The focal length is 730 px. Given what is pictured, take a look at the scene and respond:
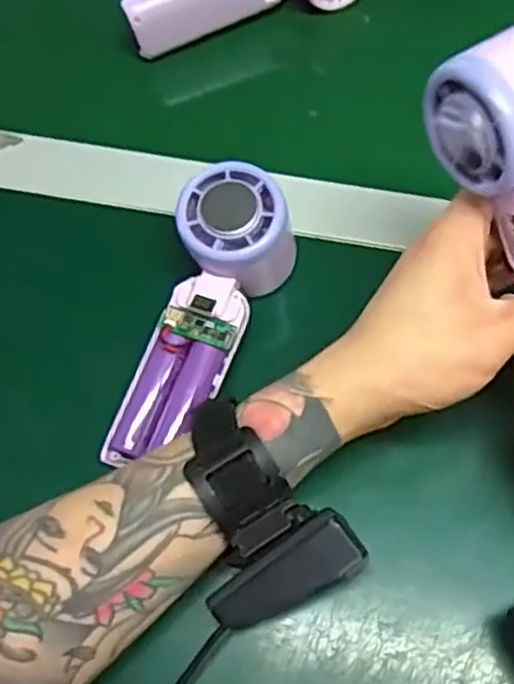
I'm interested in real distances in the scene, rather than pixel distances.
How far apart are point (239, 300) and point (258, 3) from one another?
0.749 feet

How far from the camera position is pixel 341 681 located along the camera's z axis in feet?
1.089

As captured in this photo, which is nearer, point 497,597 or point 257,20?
point 497,597

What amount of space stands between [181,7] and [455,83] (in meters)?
0.256

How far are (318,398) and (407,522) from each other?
93 millimetres

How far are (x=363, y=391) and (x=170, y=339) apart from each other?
0.117m

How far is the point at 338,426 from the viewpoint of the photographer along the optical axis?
32.8cm

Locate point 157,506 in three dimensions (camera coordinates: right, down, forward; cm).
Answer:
(-4.0, 7.1, 31.5)

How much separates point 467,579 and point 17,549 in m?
0.206

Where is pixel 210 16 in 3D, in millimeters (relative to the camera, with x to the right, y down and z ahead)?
(-25, -206, 508)

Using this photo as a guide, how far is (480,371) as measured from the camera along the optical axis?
315 millimetres

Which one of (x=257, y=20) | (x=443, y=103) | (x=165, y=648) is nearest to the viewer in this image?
(x=443, y=103)

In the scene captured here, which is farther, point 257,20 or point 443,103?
point 257,20

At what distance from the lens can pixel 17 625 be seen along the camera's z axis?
0.298 meters

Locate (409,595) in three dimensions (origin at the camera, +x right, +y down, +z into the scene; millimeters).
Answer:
(76, 127, 347)

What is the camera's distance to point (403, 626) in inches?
13.40

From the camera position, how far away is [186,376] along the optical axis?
0.390 m

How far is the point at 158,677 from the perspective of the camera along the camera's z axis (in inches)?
13.15

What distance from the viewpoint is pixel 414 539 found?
1.177ft

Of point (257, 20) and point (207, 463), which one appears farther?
point (257, 20)

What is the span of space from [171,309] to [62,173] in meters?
0.140

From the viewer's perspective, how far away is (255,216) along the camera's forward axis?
0.385m

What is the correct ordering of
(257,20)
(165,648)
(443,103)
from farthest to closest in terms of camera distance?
1. (257,20)
2. (165,648)
3. (443,103)
